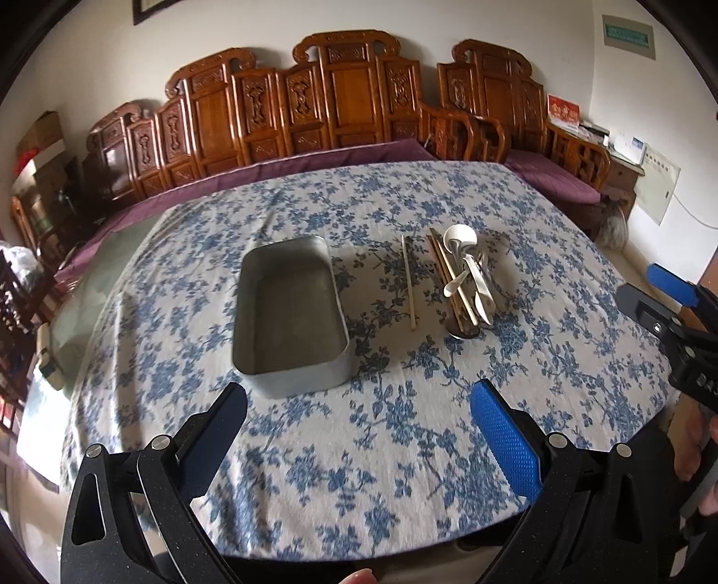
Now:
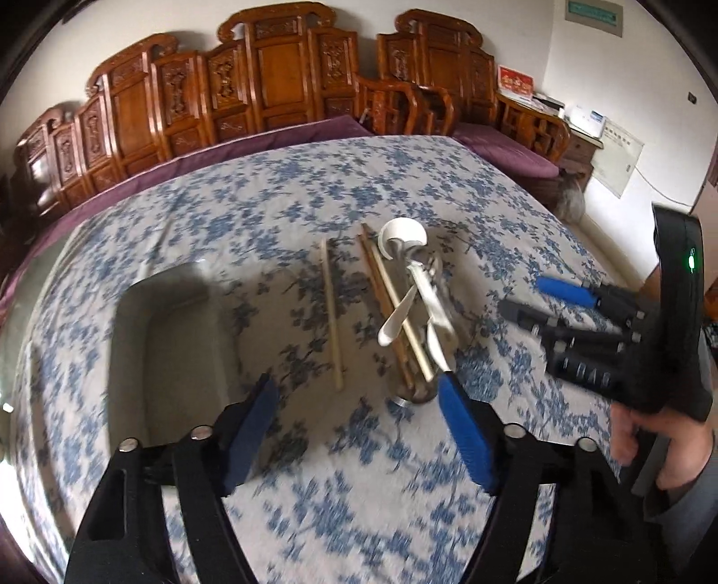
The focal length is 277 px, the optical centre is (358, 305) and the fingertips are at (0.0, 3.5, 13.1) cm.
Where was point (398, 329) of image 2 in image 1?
[454, 290]
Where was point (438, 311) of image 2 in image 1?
[483, 285]
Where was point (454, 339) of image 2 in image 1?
[493, 305]
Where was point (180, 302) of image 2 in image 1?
[292, 267]
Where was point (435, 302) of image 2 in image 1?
[481, 280]
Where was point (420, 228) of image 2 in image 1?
[473, 233]
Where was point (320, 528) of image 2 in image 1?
[390, 421]
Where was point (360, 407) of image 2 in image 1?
[426, 341]
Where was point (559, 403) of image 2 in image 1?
[571, 362]
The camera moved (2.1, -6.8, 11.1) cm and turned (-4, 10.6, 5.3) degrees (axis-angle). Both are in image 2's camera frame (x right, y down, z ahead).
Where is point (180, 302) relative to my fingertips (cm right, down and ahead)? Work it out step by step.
In image 1: (292, 267)
Lens distortion: too large to triangulate
Estimated depth ≈ 26.1 cm
Right of the camera ≈ -19.8 cm
Down from the camera ≈ -0.4 cm
Offset = (right, down, depth) − fingertips = (-19.8, -0.4, 26.1) − (0.0, 3.5, 13.1) = (-19.8, -3.9, 13.0) cm
If I closed now, would that point be between the fingertips? no
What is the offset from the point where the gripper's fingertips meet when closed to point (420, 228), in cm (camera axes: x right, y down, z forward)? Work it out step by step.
In image 1: (473, 233)
Lens distortion: too large to triangulate
Estimated depth ≈ 30.6 cm
Right of the camera ≈ 7.2 cm
Down from the camera ≈ -8.9 cm
Offset = (right, down, depth) − fingertips = (7.2, -8.9, 30.6) − (0.0, 3.5, 13.1) = (7.2, -12.4, 17.5) cm
If I closed now, would that point be between the fingertips? no
